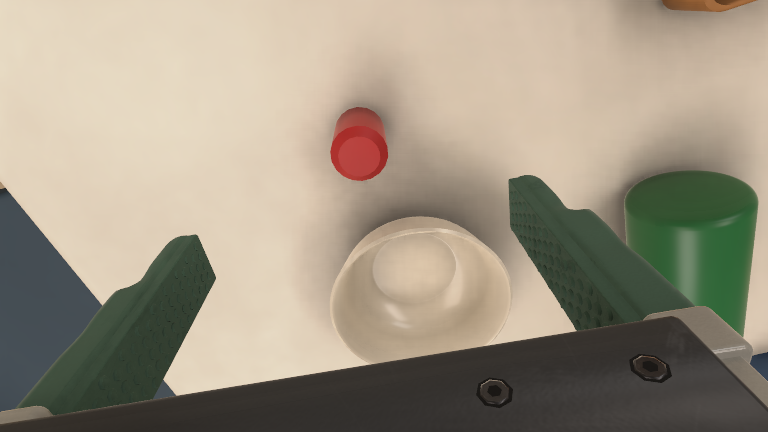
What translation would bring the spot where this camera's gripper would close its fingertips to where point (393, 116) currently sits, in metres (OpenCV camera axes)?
(0.015, -0.060, 0.082)

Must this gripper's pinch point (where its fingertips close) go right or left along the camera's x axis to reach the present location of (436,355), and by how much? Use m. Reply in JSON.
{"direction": "right", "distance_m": 0.018}

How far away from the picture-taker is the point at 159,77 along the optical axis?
219mm

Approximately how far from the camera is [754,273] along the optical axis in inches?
11.69

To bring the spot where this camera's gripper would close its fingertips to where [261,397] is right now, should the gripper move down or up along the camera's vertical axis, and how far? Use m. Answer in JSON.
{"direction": "down", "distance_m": 0.022}

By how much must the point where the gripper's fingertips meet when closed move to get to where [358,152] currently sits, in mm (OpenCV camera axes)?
(-2, -35, 47)

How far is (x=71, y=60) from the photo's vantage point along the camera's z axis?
8.40 inches

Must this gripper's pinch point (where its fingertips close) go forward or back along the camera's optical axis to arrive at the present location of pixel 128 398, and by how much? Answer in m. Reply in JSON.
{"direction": "back", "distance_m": 0.051}

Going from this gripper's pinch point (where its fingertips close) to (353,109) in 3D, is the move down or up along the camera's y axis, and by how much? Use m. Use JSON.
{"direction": "up", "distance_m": 0.063}

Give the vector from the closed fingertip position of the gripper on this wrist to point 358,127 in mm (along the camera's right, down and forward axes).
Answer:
(-2, -46, 45)

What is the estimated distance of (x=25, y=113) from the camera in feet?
0.736

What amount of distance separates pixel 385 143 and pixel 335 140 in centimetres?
2.4

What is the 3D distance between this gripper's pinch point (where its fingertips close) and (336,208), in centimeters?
10.8

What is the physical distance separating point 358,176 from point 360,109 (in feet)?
0.143

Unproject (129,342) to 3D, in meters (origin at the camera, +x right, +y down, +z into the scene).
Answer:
(-0.064, 0.032, 0.105)

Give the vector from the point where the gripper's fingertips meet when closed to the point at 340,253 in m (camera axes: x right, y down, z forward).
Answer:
(-0.018, 0.019, 0.121)

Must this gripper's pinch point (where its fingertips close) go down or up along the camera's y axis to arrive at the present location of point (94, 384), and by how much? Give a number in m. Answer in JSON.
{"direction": "down", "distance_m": 0.032}

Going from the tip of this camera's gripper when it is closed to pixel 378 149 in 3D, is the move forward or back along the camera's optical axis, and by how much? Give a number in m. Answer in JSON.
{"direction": "forward", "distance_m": 0.046}

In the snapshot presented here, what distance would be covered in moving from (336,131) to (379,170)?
2.9 centimetres

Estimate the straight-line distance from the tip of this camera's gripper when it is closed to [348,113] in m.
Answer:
0.092
